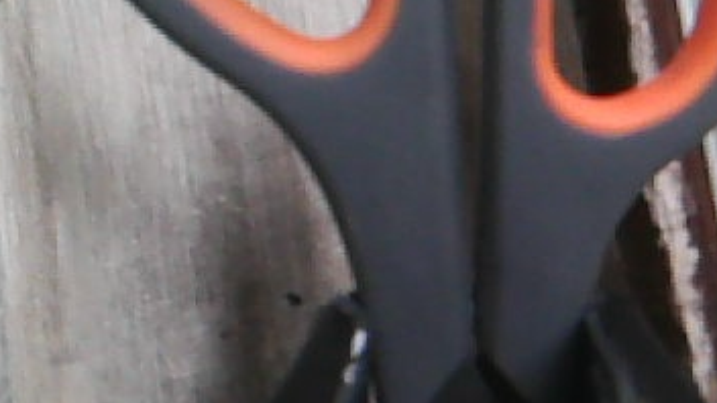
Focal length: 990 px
How far back from the lens is the scissors located at (487,349) (mm)?
Answer: It's roughly 102 mm from the lens.
Estimate the left/right move needed to align the gripper with the scissors located at (487,349). Give it in mm.
Answer: Looks like 2 mm to the right.
In the gripper's frame of reference, is the scissors located at (487,349) up or down from the jaws' axis, and how much (mm)?
Answer: Shift 12 mm up to line up.
